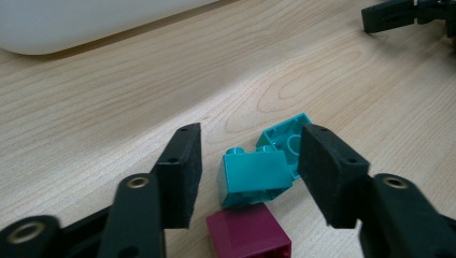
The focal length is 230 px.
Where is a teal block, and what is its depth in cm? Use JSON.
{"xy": [253, 177], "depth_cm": 10.9}
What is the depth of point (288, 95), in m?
0.18
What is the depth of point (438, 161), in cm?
16.9
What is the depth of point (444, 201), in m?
0.15
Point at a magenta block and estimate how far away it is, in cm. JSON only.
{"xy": [247, 235], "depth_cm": 10.3}
